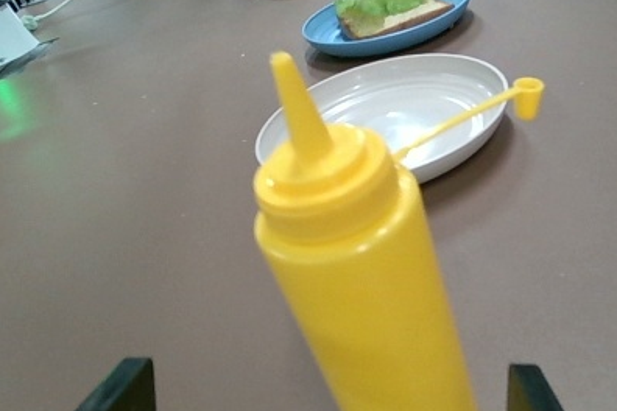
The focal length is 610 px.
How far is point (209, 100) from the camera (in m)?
0.659
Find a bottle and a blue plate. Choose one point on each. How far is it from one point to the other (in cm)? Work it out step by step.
Bottle: at (343, 235), depth ≈ 15.3 cm
Blue plate: at (321, 30), depth ≈ 70.5 cm
Offset in the image plane ≈ 17.7 cm
Depth offset = 70.5 - 15.3 = 55.2 cm
Distance = sqrt(offset in the image plane^2 + depth offset^2) = sqrt(17.7^2 + 55.2^2) = 58.0 cm
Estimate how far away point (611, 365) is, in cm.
26.2
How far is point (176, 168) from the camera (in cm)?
53.4
